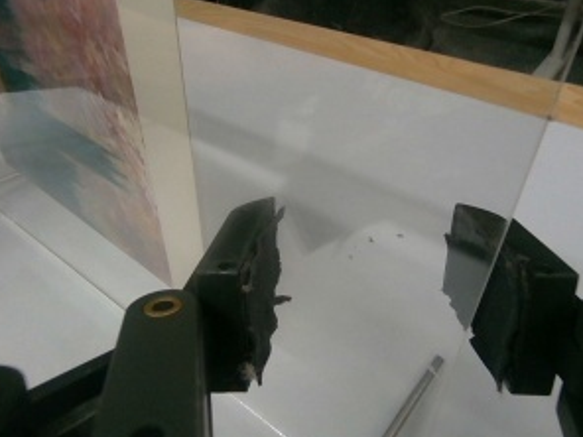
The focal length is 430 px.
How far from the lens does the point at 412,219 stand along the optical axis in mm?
80

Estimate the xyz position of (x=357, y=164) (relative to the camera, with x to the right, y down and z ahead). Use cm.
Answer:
(1.3, -1.0, 8.1)

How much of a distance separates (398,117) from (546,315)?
0.043 meters

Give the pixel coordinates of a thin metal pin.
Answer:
(408, 402)

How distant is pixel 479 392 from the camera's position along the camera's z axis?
184 millimetres

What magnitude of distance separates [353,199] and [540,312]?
0.039m

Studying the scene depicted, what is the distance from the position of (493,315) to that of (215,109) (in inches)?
2.89

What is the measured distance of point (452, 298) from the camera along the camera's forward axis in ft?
0.277

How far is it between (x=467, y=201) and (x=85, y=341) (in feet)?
0.728

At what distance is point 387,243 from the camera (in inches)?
3.37

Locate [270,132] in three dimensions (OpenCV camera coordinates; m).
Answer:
(-0.004, -0.018, 0.091)

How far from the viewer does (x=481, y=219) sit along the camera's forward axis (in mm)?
74

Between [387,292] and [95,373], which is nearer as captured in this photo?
[95,373]

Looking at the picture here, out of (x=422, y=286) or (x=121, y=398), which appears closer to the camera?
(x=121, y=398)

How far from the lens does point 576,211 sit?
245 mm

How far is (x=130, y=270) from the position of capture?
26.2 centimetres

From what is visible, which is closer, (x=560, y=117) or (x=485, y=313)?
(x=485, y=313)

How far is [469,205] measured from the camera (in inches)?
2.90
